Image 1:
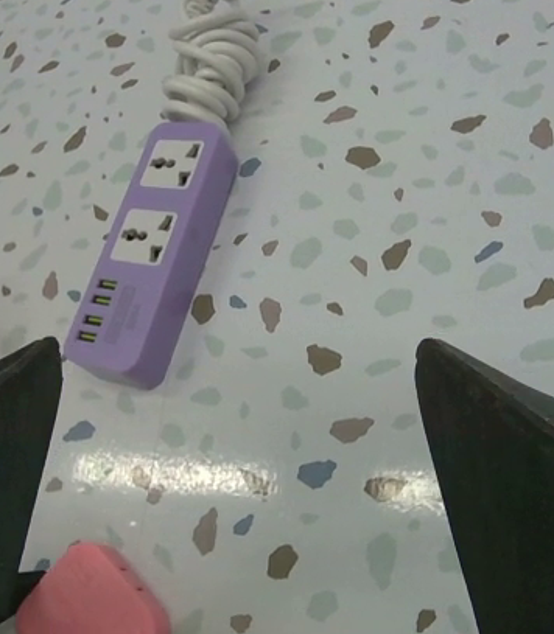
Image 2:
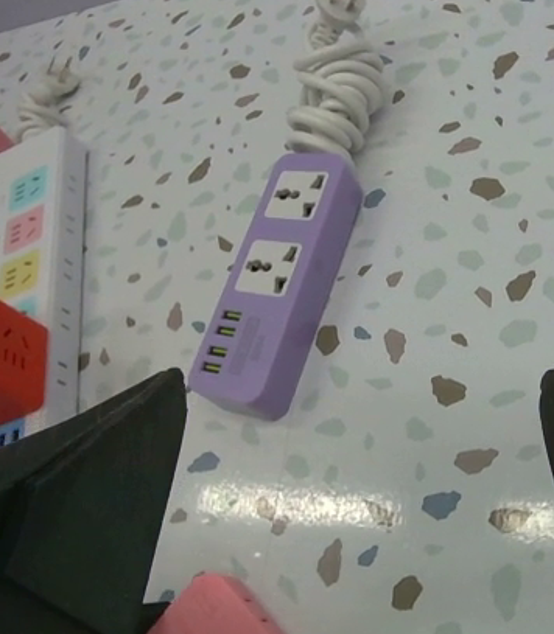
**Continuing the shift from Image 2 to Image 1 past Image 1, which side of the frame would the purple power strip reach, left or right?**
left

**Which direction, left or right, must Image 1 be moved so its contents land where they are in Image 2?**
right

